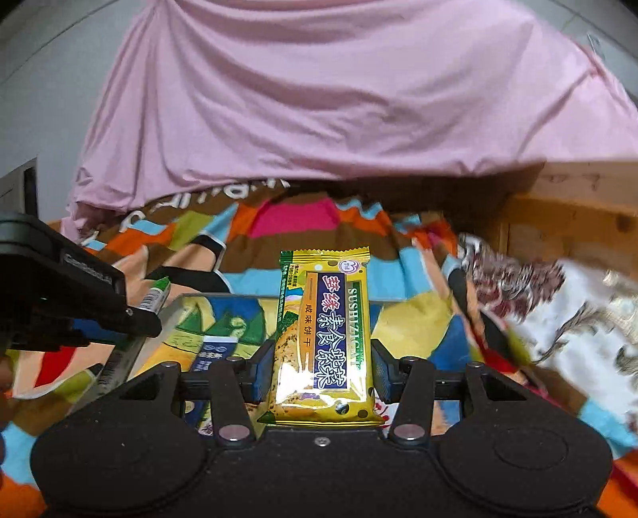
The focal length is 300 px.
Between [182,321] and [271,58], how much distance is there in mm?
603

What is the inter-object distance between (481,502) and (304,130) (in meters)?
0.611

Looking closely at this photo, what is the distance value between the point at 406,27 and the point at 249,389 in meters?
0.685

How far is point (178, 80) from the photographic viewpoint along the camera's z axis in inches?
26.20

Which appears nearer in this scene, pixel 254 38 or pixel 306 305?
pixel 306 305

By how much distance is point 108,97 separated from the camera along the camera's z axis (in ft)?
2.089

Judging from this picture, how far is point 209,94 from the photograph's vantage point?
24.88 inches

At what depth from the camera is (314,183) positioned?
0.559 metres

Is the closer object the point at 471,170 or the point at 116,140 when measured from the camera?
the point at 471,170

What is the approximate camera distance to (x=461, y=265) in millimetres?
419

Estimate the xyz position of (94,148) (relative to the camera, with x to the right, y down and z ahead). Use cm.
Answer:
(-67.8, -37.4, 63.2)

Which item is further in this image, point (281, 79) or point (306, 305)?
point (281, 79)

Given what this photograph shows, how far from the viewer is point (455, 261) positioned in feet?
1.294

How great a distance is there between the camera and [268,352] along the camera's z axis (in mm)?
122

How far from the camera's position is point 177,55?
660mm

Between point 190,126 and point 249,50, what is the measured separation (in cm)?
24.8

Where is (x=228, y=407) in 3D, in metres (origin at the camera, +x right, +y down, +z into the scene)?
(-0.024, 0.033, 0.067)

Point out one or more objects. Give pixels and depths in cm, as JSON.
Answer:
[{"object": "floral pillow", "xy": [558, 310], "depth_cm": 24.3}, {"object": "yellow cracker packet", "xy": [323, 339], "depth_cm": 13.4}]
